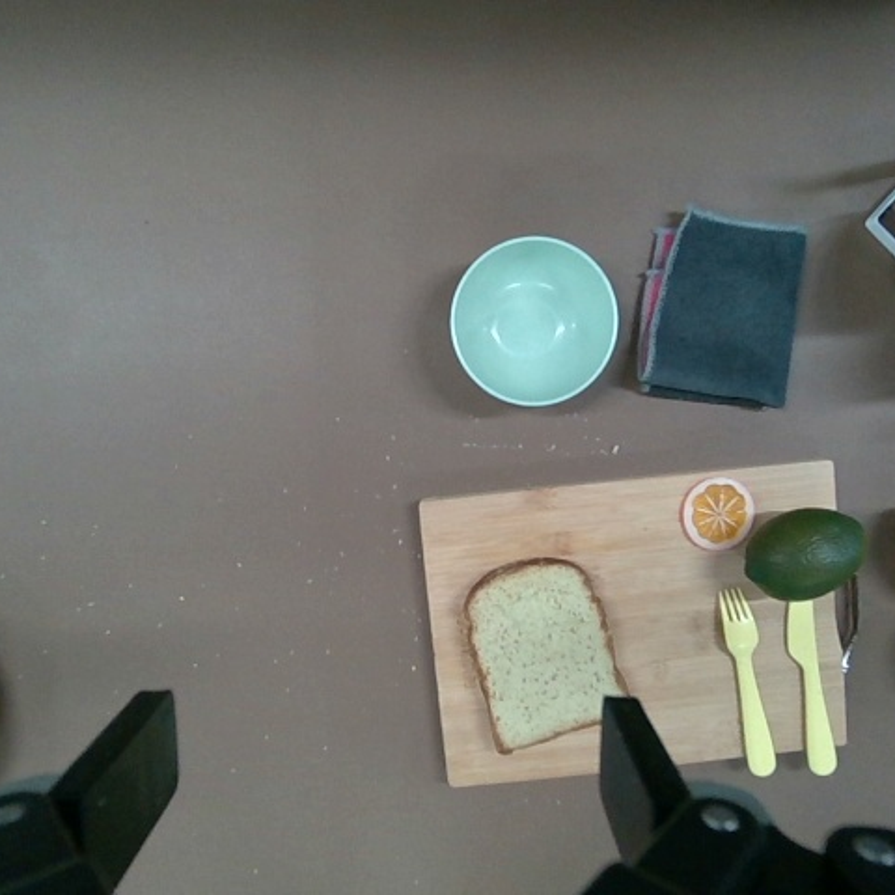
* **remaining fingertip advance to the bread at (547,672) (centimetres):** 38
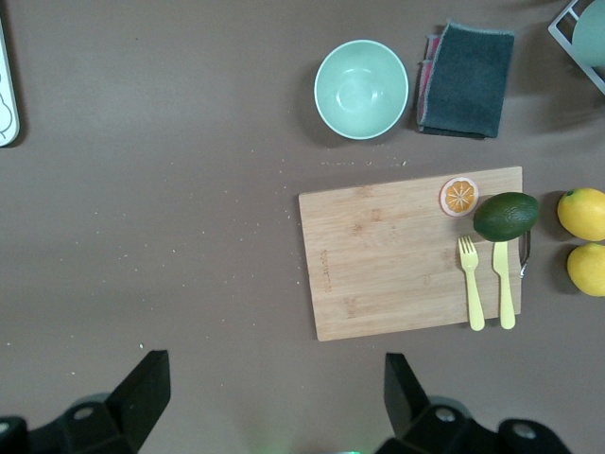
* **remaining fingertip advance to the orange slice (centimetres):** 38
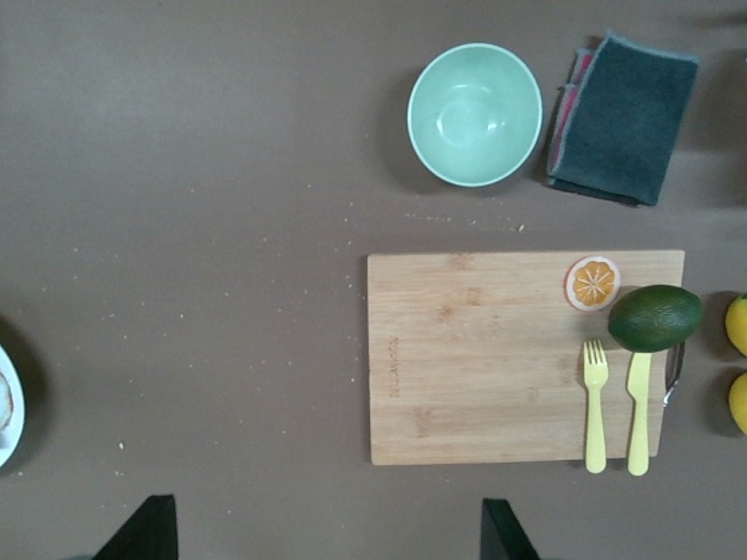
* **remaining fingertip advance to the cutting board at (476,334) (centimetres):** 39
